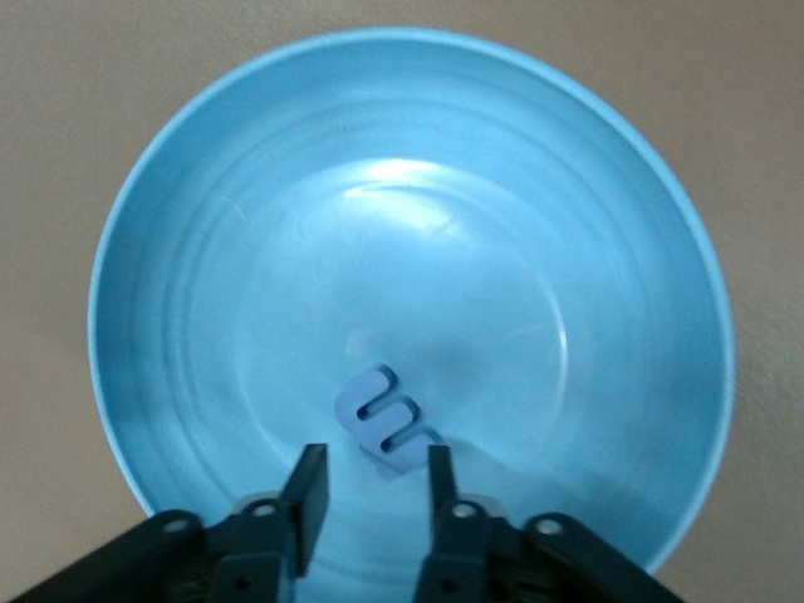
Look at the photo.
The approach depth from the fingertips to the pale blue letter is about 0.007 meters.
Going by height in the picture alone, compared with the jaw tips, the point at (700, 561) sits lower.
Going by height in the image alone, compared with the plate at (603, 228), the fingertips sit lower.
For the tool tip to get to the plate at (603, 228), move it 0.068 meters to the right, 0.087 meters up and 0.016 meters back.
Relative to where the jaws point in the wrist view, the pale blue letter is 0.022 meters up.
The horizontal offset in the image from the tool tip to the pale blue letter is 0.004 meters to the right.
